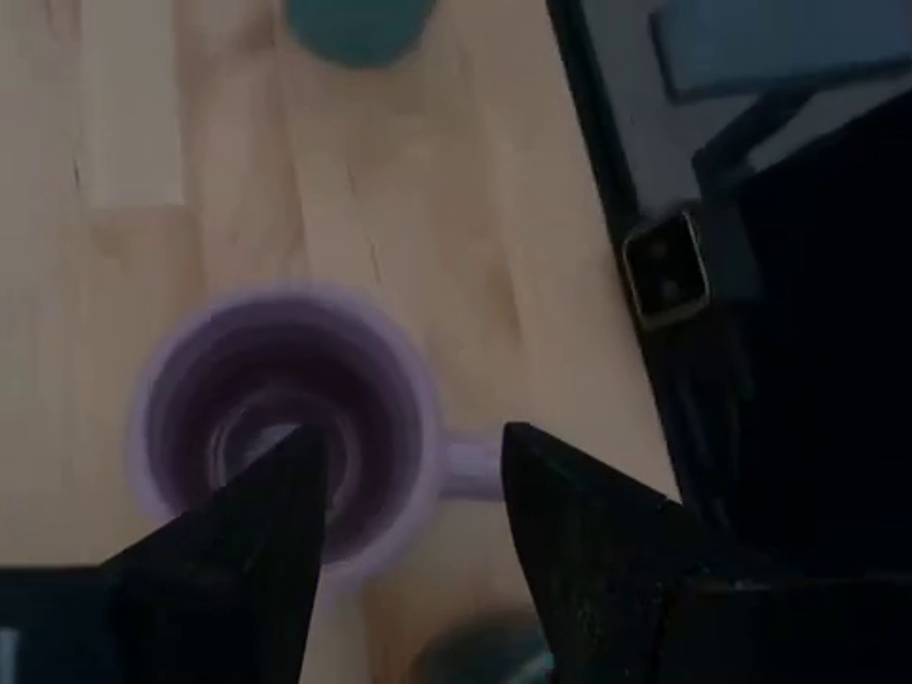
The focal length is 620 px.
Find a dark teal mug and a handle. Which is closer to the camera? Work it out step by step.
Dark teal mug: pixel (360, 31), depth ≈ 28.5 cm
Handle: pixel (474, 455), depth ≈ 17.4 cm
Depths: 17.4 < 28.5
Answer: handle
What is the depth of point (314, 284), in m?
0.28
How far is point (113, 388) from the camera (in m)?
0.26
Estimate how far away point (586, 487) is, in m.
0.08
